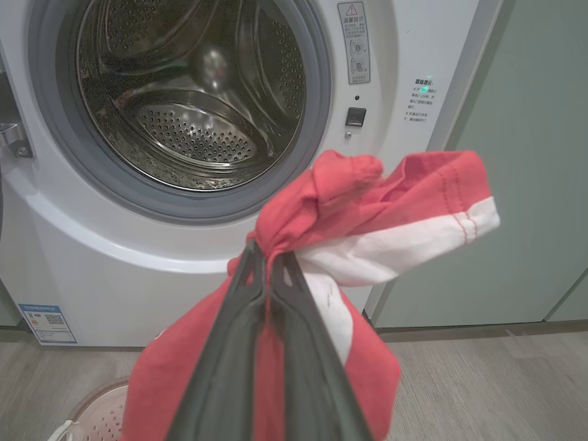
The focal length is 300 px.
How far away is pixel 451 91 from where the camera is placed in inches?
14.01

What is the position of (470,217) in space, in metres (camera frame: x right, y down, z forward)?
(0.067, -0.001, 0.117)

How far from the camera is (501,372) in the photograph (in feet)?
2.18

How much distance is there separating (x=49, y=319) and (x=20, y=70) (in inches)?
16.32

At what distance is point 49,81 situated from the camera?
29.9 cm

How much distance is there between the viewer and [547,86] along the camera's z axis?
0.36 metres

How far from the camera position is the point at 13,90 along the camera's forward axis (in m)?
0.30

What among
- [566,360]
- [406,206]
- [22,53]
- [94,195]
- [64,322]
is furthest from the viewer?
[566,360]

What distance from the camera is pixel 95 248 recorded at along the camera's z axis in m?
0.42

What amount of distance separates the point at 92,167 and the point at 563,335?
1085mm

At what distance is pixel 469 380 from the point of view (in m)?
0.64

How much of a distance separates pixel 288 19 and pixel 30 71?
0.905 ft

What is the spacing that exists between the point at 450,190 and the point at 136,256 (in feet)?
1.46

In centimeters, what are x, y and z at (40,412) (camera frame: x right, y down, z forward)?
(-42.6, 32.5, 47.6)

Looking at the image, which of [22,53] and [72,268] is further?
[72,268]

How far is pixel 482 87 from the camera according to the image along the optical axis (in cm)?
35.0

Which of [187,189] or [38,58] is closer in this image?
[38,58]
